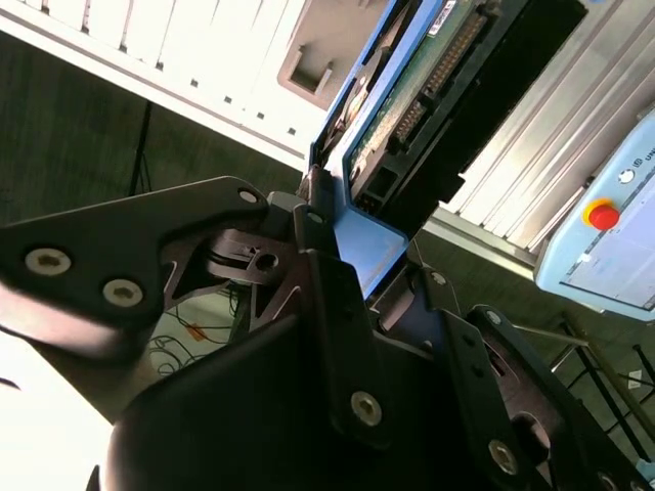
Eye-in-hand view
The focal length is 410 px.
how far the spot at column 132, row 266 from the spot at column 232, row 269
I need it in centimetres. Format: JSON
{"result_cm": 3.6}
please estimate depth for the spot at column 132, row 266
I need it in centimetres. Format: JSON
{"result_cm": 7.4}
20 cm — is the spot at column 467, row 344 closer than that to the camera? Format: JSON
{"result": true}
